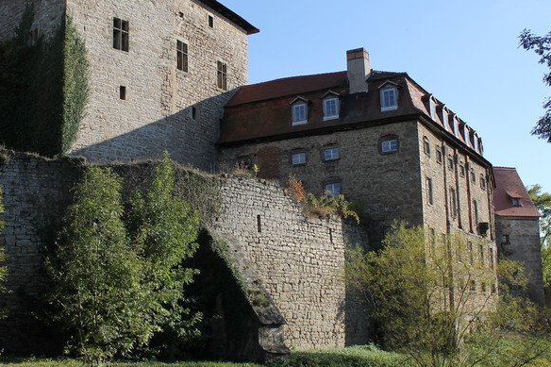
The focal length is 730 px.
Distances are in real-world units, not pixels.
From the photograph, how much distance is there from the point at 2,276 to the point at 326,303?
14352mm

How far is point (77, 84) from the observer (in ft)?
94.0

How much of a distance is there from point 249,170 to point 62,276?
18651 mm

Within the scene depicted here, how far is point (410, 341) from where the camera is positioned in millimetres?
22162

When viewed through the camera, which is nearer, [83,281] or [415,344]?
[83,281]

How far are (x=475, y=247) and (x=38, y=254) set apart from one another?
14538mm

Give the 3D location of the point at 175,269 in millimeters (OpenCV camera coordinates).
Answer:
(-2871, 2451, 20593)

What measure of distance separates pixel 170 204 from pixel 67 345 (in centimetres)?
554

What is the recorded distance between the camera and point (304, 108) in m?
35.9

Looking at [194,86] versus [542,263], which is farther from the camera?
[542,263]

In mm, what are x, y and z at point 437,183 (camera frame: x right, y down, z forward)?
(7750, 6, 35809)

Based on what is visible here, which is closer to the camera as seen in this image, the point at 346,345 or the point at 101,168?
the point at 101,168

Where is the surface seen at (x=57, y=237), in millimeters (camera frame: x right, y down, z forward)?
(-5968, 1468, 19482)

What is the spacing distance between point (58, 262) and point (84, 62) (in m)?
12.5

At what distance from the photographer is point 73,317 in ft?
54.4

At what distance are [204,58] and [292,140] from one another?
5.88 m

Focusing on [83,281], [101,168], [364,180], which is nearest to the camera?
[83,281]

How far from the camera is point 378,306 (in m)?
27.8

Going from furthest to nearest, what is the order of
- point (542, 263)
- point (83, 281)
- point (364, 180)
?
1. point (542, 263)
2. point (364, 180)
3. point (83, 281)

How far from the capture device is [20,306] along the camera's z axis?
19170 mm

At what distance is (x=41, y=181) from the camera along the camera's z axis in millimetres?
20208

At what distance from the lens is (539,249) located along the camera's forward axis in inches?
1990

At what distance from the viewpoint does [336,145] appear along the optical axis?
34691 millimetres
